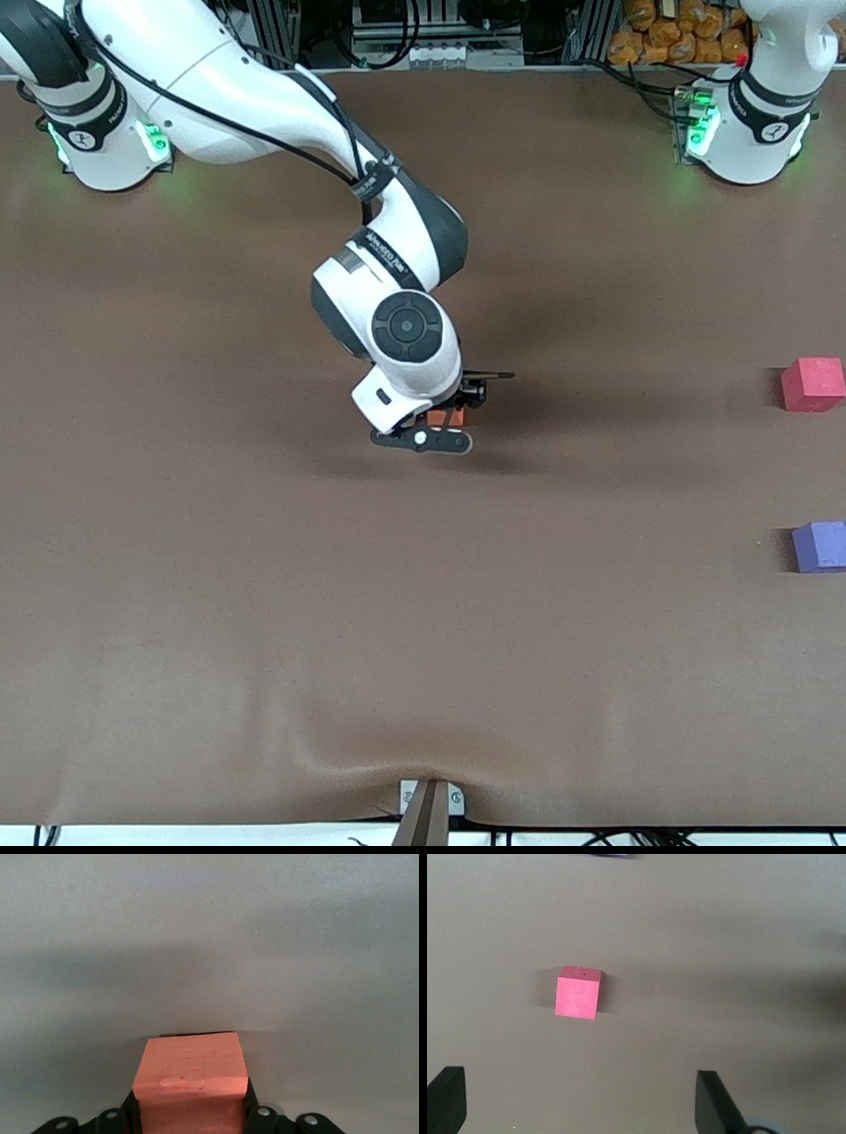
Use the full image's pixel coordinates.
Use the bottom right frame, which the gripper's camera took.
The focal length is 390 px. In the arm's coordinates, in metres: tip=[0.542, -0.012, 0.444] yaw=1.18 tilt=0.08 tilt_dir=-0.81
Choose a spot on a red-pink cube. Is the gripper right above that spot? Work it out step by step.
Red-pink cube: pixel (578, 992)
Spot straight below the gripper: (608, 936)
Gap right in the image ≈ -0.043 m
Gap up in the image ≈ -0.073 m
Image right, in the arm's axes = (cos(yaw), sin(yaw)) = (cos(1.18), sin(1.18)) = (0.381, 0.925)
Image up, in the arm's axes = (-sin(yaw), cos(yaw)) = (-0.925, 0.381)
Move = gap right · image right + gap up · image up = -0.043 · (0.381, 0.925) + (-0.073) · (-0.925, 0.381) = (0.051, -0.068) m
New position = tip + move = (0.542, -0.012) + (0.051, -0.068) = (0.593, -0.080) m
Length of the move = √(0.051² + (-0.068)²) = 0.085 m
Lined up (within 0.02 m)? 0.085 ≥ 0.02, so no
